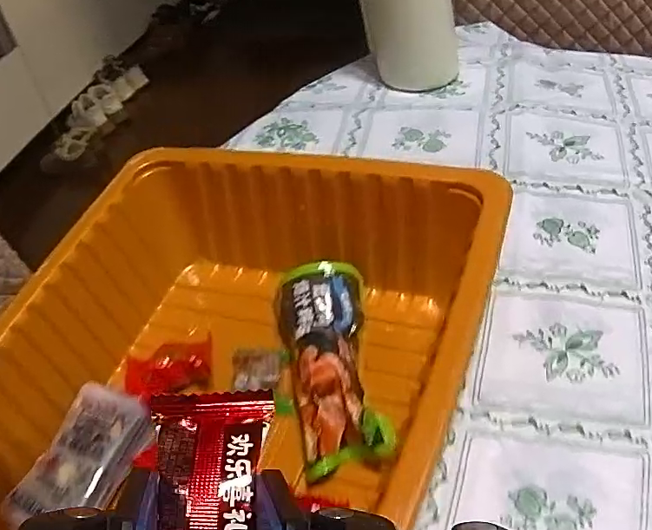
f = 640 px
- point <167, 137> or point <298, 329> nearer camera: Point <298, 329>.
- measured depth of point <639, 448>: 9.9 inches.
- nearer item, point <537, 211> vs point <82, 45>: Point <537, 211>.
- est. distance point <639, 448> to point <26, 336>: 11.3 inches.
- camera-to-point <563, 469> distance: 9.9 inches.
